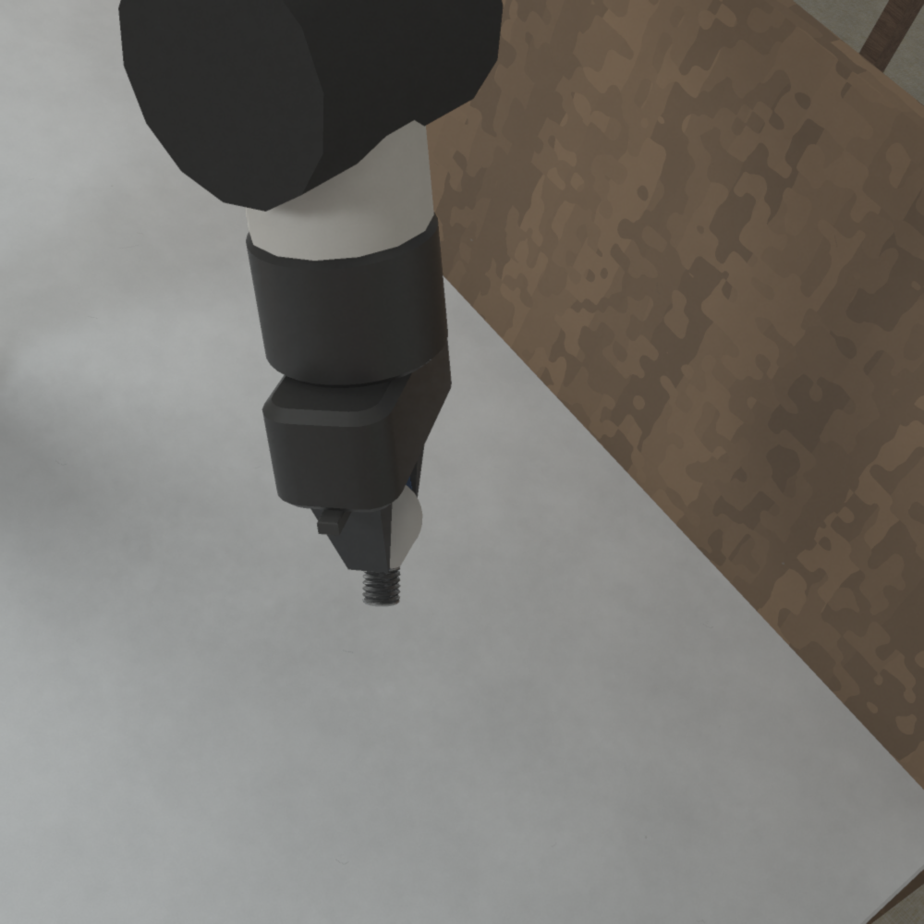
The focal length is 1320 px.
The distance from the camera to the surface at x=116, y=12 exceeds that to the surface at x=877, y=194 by 42.4 cm.
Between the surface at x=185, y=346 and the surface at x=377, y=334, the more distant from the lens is the surface at x=185, y=346.
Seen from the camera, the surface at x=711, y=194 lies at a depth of 80.8 cm.
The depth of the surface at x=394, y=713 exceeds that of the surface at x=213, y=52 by 34.9 cm.
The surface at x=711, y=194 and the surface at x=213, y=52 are 44.8 cm apart.
